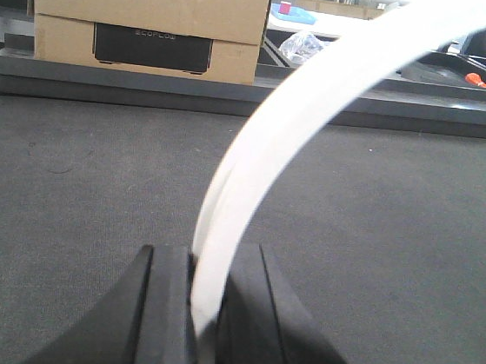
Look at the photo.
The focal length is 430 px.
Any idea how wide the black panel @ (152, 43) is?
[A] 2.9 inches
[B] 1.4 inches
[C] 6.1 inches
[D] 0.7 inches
[A]
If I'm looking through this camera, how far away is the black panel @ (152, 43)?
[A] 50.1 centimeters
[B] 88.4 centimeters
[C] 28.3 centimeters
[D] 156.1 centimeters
[B]
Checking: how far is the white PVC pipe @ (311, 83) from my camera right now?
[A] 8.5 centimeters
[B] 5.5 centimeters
[A]
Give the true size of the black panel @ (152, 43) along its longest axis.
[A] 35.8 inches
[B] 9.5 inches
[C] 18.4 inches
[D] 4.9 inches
[B]
